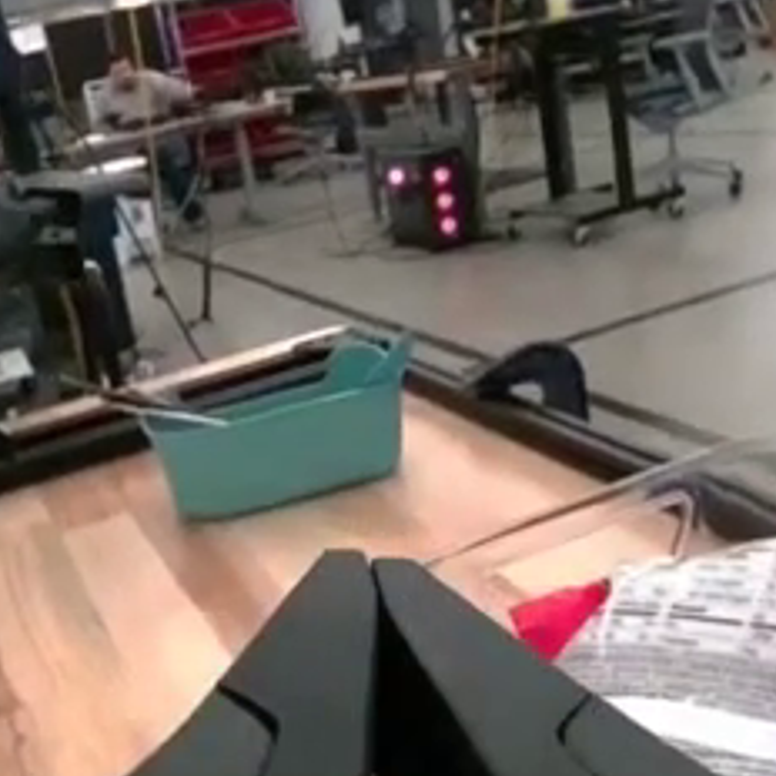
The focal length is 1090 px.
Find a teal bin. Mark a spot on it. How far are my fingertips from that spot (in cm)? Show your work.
Where the fingertips would meet: at (379, 601), depth ≈ 10.9 cm
Teal bin: at (306, 443), depth ≈ 62.2 cm
Ahead = object depth − fingertip depth = 62.2 − 10.9 = 51.3 cm
Right of the fingertips ≈ 0.8 cm
Down from the fingertips ≈ -0.3 cm
Total distance = √(ahead² + right² + down²) = √(51.3² + 0.8² + (-0.3)²) = 51.3 cm
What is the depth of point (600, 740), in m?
0.07
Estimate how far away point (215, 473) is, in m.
0.62
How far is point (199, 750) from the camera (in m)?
0.07
